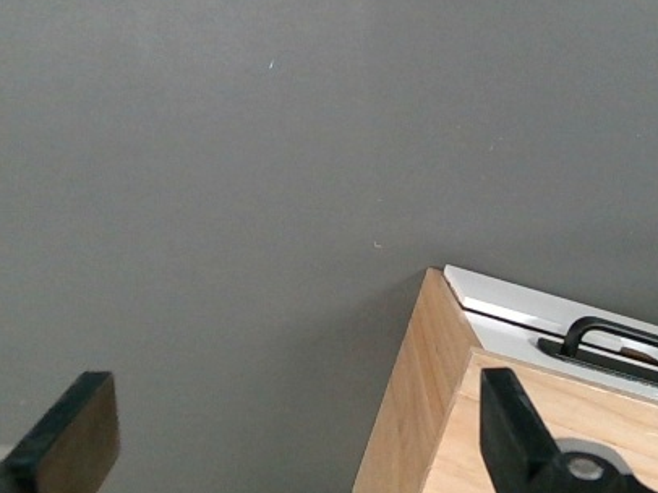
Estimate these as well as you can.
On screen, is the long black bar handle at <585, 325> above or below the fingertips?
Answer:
above
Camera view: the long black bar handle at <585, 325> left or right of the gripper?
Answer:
right
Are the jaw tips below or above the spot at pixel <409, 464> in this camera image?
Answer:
above
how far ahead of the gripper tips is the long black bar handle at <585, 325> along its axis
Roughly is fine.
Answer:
about 31 centimetres
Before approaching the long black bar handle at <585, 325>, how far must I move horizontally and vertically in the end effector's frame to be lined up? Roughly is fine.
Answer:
20 centimetres right, 8 centimetres down
